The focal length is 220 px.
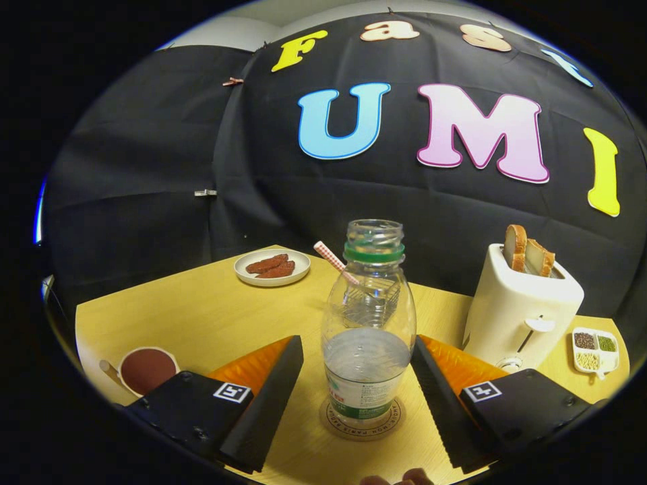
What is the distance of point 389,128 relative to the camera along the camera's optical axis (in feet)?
1.62

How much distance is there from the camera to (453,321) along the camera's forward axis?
31.3cm

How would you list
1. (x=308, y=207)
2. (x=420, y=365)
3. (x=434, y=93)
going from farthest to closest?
1. (x=308, y=207)
2. (x=434, y=93)
3. (x=420, y=365)

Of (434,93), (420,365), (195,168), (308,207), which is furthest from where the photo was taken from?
(195,168)

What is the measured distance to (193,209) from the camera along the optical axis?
91.6cm

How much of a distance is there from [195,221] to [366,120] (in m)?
0.88

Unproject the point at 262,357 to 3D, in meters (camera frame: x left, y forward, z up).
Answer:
(0.039, 0.109, -0.075)

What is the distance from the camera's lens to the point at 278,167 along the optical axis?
76.1 cm

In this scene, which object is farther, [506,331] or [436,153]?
[436,153]

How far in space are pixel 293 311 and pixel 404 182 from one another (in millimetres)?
425

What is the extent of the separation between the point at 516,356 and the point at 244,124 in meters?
1.21

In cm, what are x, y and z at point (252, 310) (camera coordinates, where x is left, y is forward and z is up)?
(13.9, 38.6, -14.5)

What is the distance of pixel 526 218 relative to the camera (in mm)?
342

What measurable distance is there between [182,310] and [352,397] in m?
0.40

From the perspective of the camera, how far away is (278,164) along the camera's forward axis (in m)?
0.76

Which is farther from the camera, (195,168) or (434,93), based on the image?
(195,168)

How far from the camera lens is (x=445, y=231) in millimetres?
470

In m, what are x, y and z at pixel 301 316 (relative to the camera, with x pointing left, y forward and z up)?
(0.043, 0.372, -0.149)

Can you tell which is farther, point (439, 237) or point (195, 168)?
point (195, 168)

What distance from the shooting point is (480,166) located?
1.261 ft

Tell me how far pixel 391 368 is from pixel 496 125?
0.60 meters

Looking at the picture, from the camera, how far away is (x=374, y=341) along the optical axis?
101mm

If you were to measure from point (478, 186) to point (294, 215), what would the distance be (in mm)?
586
